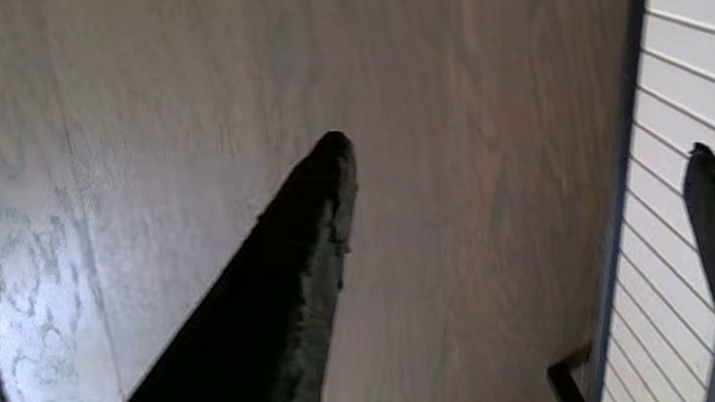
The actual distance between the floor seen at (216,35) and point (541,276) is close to 12 in.
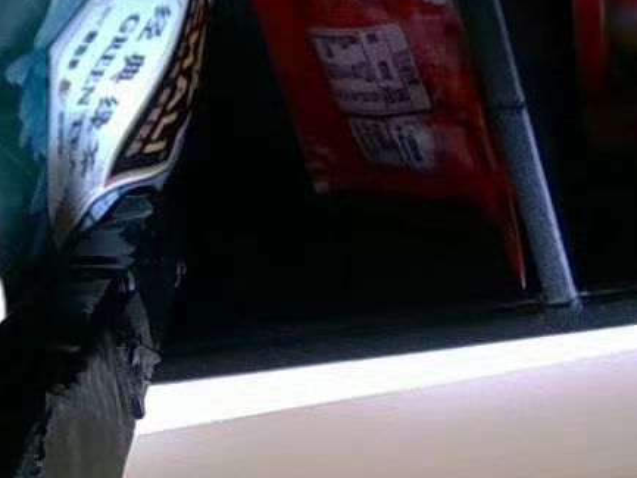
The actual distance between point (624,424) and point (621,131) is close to 9 in.
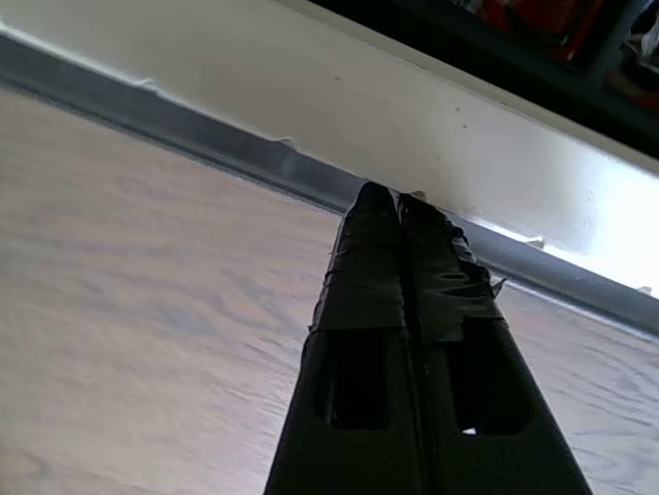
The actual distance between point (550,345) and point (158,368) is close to 12 in.
